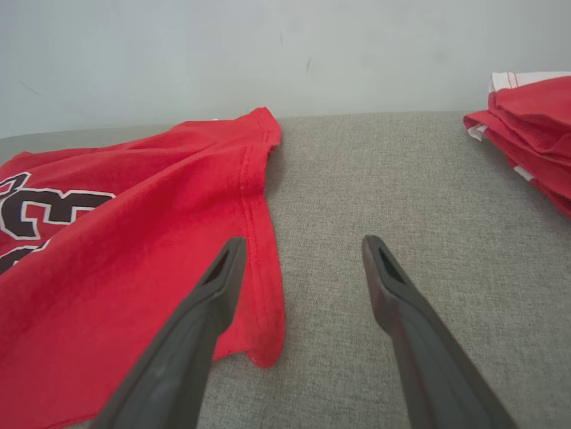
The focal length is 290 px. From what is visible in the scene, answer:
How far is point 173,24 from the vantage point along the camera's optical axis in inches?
15.48

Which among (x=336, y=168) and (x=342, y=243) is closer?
(x=342, y=243)

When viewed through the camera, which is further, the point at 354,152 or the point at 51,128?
the point at 51,128

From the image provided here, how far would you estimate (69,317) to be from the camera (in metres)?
0.171

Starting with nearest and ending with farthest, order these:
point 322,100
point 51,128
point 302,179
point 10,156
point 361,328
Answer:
point 361,328 → point 302,179 → point 10,156 → point 322,100 → point 51,128

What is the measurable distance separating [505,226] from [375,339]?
10.2 cm

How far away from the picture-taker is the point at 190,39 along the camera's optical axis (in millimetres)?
403

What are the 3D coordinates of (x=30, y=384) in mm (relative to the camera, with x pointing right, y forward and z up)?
(-127, 150, -85)

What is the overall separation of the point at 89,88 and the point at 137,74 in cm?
11.1

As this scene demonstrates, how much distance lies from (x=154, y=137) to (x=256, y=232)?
0.159 meters

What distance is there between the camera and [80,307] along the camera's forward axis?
0.569 ft

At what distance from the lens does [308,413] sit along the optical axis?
0.121 metres

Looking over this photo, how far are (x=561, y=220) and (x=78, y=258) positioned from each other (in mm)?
281

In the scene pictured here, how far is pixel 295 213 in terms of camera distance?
0.190 m

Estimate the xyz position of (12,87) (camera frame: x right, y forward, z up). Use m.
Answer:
(-0.501, 0.555, 0.232)

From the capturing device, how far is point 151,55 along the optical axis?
43.4 cm

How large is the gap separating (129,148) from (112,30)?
27.7 cm

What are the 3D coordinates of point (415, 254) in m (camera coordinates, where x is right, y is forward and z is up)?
(0.071, 0.154, -0.022)

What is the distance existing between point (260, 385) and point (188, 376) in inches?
3.17

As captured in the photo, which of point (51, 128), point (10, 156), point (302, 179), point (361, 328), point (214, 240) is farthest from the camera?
point (51, 128)

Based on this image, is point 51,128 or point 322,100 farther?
point 51,128

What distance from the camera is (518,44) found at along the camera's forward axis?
0.987 ft

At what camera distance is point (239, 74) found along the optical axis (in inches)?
16.65
